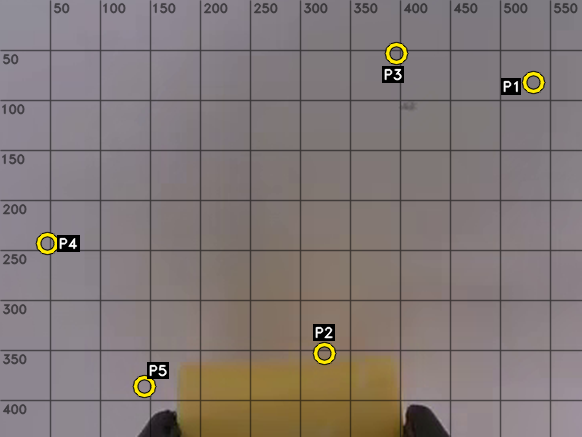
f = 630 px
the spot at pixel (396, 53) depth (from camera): 99 mm
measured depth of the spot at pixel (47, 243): 122 mm
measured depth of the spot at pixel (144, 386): 138 mm
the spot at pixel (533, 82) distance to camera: 99 mm
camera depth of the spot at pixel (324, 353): 129 mm
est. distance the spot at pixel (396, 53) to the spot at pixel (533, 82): 22 mm
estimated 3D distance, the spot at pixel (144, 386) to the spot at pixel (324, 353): 41 mm
